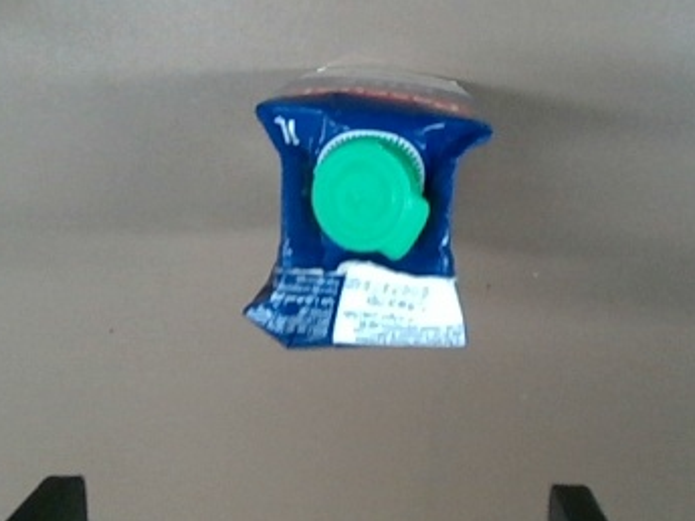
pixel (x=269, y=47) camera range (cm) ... 40.1
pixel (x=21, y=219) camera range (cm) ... 43.5
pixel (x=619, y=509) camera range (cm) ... 46.6
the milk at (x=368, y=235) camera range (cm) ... 21.9
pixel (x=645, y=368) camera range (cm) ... 44.0
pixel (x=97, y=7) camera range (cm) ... 40.0
